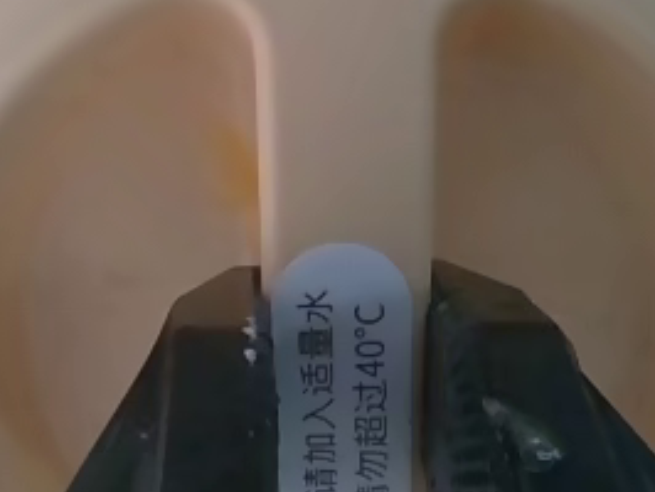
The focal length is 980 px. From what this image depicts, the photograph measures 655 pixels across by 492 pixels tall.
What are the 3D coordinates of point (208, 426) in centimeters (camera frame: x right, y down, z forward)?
(-0.9, 1.3, 6.9)

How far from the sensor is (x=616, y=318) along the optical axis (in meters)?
0.11

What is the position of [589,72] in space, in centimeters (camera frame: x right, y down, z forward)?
(2.5, -1.7, 9.8)

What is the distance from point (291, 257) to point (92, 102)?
0.084 ft

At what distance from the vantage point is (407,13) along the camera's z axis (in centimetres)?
8.8

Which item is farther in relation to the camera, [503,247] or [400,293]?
[503,247]

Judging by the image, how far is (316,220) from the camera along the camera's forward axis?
8.8 cm

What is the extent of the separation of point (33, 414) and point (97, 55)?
0.132 ft

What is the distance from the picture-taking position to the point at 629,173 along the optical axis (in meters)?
0.10

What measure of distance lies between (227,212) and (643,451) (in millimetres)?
48

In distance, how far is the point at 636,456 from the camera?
7.0cm

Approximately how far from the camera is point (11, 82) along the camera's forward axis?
88mm

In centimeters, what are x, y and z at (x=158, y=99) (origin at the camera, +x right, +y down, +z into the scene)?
(-1.7, -1.5, 9.6)

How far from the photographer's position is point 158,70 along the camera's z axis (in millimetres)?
93

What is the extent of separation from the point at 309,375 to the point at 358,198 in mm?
17

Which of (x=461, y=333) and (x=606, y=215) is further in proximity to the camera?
(x=606, y=215)

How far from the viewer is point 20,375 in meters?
0.10

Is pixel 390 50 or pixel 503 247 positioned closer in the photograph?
pixel 390 50

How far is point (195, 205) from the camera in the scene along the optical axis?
0.10 meters

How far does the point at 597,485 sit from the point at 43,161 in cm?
6.0
